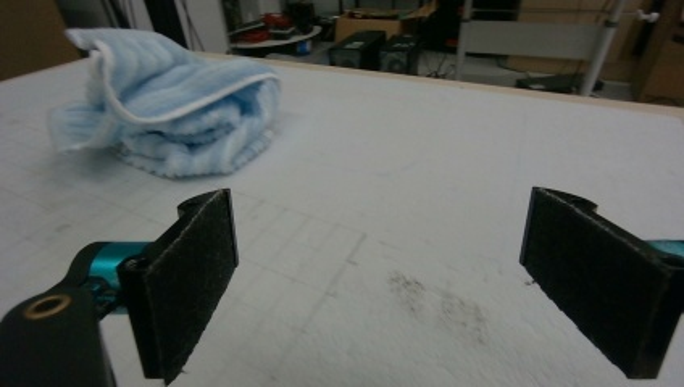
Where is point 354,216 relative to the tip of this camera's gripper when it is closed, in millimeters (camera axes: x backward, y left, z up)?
(-113, 1, -9)

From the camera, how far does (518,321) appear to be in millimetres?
160

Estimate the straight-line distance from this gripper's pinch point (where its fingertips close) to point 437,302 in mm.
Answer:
84

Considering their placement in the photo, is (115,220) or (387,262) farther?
(115,220)

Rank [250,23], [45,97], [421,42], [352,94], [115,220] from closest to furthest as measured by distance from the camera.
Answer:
[115,220] → [352,94] → [45,97] → [421,42] → [250,23]

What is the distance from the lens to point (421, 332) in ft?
0.518

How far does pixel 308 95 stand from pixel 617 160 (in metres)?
0.293

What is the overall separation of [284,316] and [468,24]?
72.52 inches

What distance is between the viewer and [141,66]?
26.0cm

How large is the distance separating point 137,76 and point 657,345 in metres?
0.308

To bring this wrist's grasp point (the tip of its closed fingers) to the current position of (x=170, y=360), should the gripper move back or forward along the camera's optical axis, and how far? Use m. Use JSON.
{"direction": "back", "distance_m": 0.048}

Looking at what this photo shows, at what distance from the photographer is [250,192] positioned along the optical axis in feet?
0.830

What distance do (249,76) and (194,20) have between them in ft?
7.686

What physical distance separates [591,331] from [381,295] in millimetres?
111

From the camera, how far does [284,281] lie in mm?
186

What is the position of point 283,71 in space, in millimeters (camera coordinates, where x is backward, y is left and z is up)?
(-478, 80, 165)

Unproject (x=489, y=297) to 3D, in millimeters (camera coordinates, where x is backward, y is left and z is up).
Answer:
(-171, -72, -51)

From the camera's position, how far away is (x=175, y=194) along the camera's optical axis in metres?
0.254

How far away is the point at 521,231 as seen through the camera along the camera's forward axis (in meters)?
0.207

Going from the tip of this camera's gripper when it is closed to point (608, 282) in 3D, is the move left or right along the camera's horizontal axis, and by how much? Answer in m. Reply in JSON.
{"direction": "right", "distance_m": 0.043}

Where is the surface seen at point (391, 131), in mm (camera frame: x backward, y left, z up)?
(-319, -45, 56)

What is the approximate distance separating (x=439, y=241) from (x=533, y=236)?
115mm

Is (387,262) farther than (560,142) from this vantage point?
No

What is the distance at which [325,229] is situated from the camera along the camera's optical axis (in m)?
0.217

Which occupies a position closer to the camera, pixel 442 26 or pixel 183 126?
pixel 183 126

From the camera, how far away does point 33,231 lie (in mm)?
225

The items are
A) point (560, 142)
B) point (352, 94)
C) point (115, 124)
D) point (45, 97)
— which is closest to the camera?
point (115, 124)
